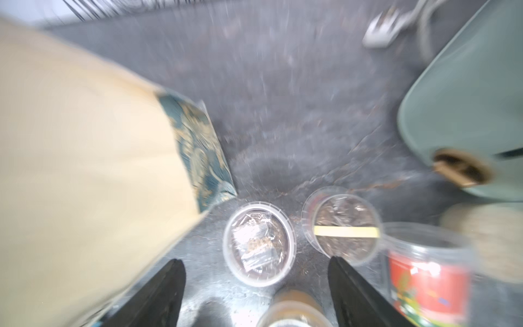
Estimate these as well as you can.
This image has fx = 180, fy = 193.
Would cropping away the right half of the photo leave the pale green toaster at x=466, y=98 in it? no
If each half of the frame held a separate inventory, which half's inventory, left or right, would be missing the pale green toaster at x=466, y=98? left
